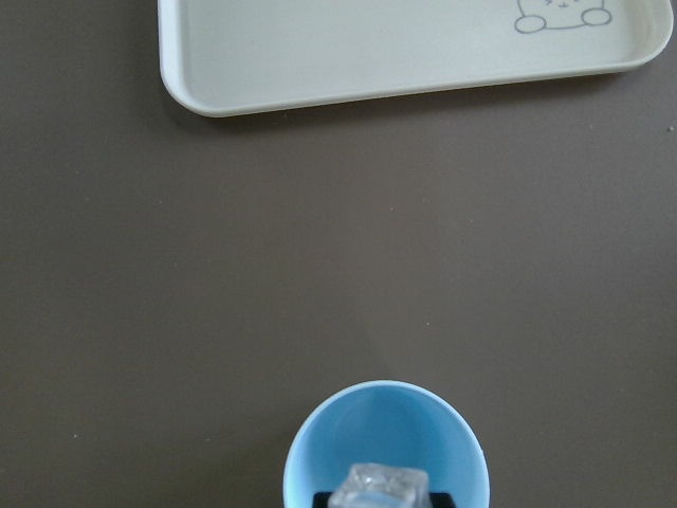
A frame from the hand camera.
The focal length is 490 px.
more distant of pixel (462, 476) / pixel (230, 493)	pixel (230, 493)
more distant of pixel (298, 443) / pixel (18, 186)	pixel (18, 186)
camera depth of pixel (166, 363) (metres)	0.273
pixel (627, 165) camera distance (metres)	0.284
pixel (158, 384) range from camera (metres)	0.271
